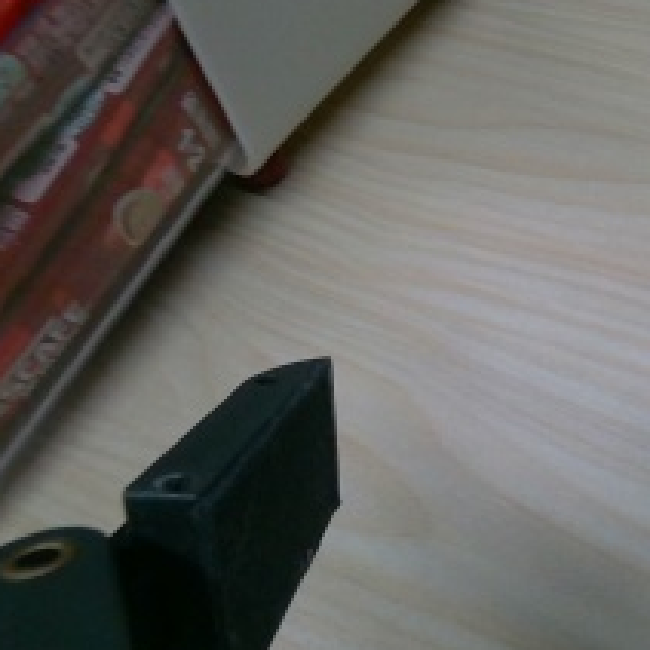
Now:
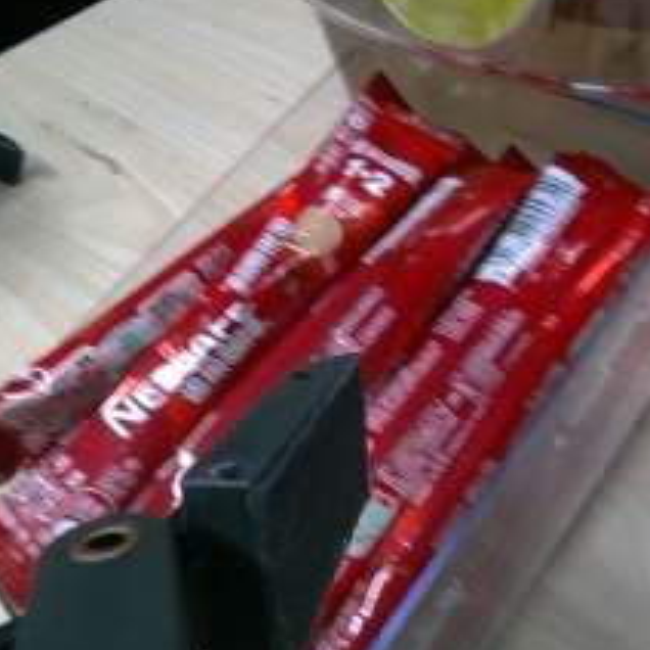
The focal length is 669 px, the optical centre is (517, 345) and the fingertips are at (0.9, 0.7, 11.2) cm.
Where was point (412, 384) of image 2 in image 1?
out of view
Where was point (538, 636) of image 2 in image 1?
[82, 458]
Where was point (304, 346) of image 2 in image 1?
out of view
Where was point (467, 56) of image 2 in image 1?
out of view
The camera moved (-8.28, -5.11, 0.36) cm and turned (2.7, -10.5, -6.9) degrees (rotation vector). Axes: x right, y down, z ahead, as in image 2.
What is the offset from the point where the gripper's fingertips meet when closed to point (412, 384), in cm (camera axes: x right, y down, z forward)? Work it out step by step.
In image 1: out of view, so can't triangulate
Depth ≈ 14.4 cm
Right of the camera = (x − centre x) × depth ÷ focal length = (412 − 517) × 14.4 ÷ 669 = -2.3 cm
Down from the camera = (y − centre y) × depth ÷ focal length = (384 − 345) × 14.4 ÷ 669 = 0.8 cm
Offset = (right, down, depth) − fingertips = (-2.3, 0.8, 14.4) − (0.9, 0.7, 11.2) = (-3.2, 0.1, 3.2) cm
Would closing now pinch that exact spot? no
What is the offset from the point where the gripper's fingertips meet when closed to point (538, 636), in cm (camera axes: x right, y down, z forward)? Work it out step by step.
In image 1: (82, 458)
Lens distortion: small
With the camera's turn undone = (82, 458) rotated by (-2.7, 10.5, 6.9) degrees = (226, 437)
Shift in x = 226 − 538 = -312 px
Pixels from centre = 226 − 517 = -291 px
Depth = (focal length × move right − pixels from centre × move ahead) ÷ shift = (669 × (-8.28) − (-291) × 0.36) ÷ (-312) = (-5539.32 − (-104.76)) ÷ (-312) = -5434.56 ÷ (-312) = 17.4 cm
Right of the camera = (x − centre x) × depth ÷ focal length = (538 − 517) × 17.4 ÷ 669 = 0.5 cm
Down from the camera = (y − centre y) × depth ÷ focal length = (636 − 345) × 17.4 ÷ 669 = 7.6 cm
Offset = (right, down, depth) − fingertips = (0.5, 7.6, 17.4) − (0.9, 0.7, 11.2) = (-0.4, 6.9, 6.2) cm
Would closing now pinch that exact spot? no
